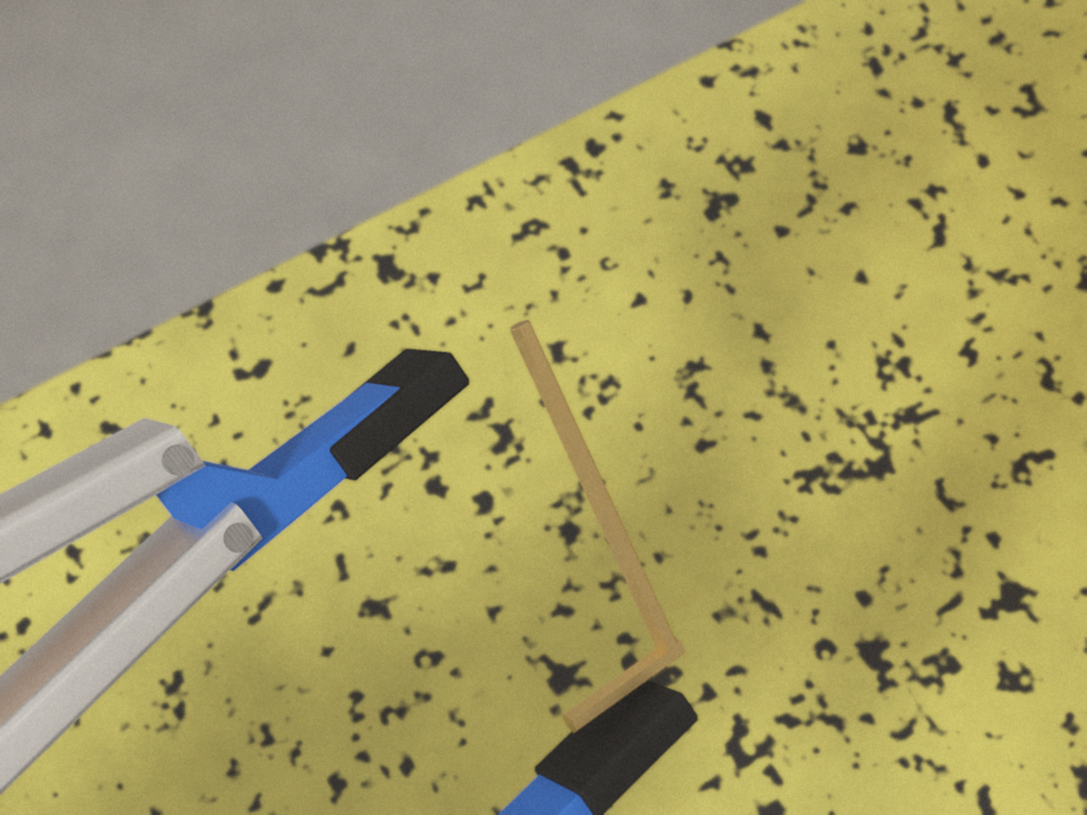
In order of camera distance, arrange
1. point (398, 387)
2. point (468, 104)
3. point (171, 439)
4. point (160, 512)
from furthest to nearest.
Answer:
point (468, 104) > point (160, 512) > point (398, 387) > point (171, 439)

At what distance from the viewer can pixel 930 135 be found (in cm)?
64.3

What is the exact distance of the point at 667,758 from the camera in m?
0.542

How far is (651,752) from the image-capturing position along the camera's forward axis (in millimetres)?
308

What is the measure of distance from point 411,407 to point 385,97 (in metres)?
1.403

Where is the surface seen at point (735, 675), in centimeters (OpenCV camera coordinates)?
(6.0, 8.3, 55.3)

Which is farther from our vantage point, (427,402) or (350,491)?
(350,491)

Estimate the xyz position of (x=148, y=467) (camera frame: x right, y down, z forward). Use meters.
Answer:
(-0.058, 0.009, 0.262)

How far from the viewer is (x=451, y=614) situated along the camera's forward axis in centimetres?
56.2

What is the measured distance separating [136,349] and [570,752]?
331 millimetres

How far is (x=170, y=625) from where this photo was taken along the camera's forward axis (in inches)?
10.41

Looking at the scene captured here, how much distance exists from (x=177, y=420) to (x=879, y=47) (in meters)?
0.290

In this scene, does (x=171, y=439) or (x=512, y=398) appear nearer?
(x=171, y=439)

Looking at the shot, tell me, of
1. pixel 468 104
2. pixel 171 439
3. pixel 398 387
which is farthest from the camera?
pixel 468 104

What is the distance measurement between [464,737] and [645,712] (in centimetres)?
24.2

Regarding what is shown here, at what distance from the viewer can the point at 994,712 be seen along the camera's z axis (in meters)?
0.549

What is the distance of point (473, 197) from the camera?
2.067 ft

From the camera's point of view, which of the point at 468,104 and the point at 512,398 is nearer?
the point at 512,398

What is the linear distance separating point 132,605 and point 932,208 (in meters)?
0.429

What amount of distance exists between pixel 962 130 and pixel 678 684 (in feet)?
0.768

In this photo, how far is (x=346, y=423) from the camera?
0.281 metres

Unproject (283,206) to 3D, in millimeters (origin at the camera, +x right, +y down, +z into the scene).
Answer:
(-232, -179, 1596)

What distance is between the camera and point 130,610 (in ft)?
0.857
